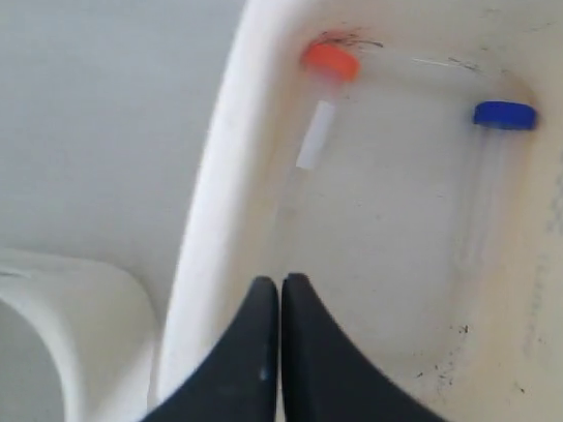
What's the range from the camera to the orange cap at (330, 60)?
Roughly 12.3 inches from the viewpoint.
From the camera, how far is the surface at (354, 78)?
Close to 13.4 inches.
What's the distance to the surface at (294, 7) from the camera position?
Approximately 9.7 inches.
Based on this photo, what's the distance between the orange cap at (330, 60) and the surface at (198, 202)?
Just about 6.1 inches.
